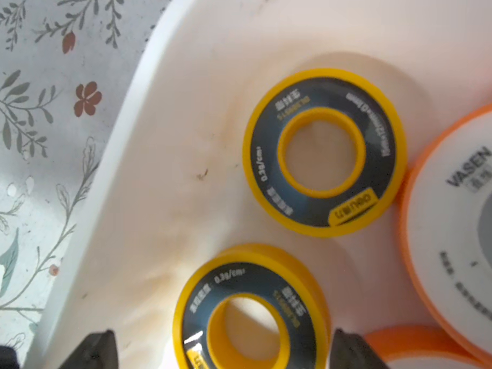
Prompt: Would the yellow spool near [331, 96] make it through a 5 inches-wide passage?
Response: yep

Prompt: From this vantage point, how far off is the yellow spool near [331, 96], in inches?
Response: 4.9

